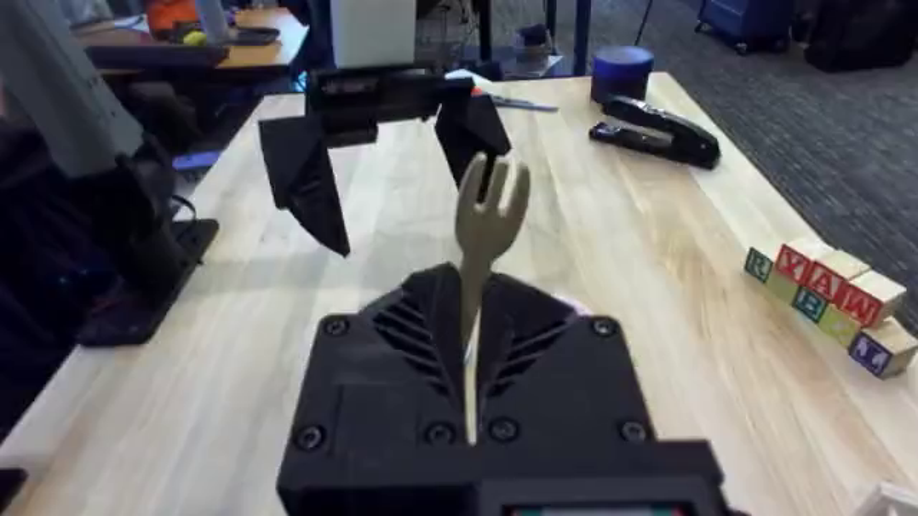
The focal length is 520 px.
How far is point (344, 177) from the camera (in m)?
0.74
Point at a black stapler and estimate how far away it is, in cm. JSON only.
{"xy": [651, 131], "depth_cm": 75.9}
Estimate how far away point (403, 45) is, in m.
0.38
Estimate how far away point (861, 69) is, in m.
3.29
